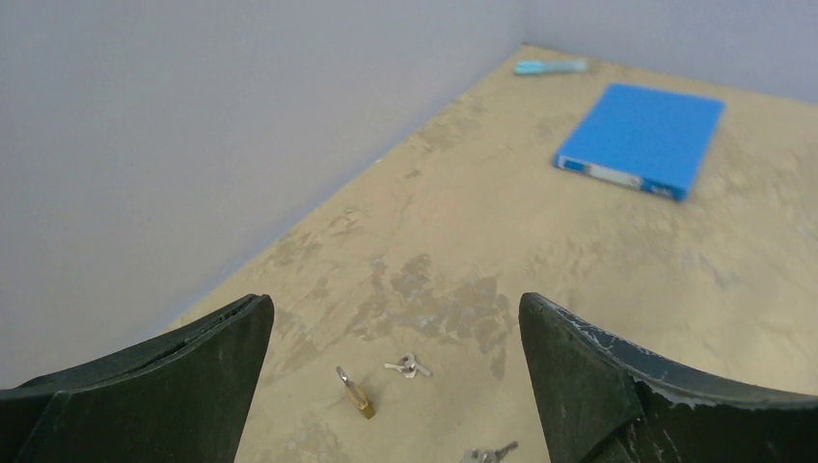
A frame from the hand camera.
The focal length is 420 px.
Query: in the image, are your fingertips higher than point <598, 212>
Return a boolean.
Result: False
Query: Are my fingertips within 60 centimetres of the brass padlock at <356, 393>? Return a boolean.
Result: True
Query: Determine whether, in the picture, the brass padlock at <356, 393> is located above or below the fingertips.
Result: Below
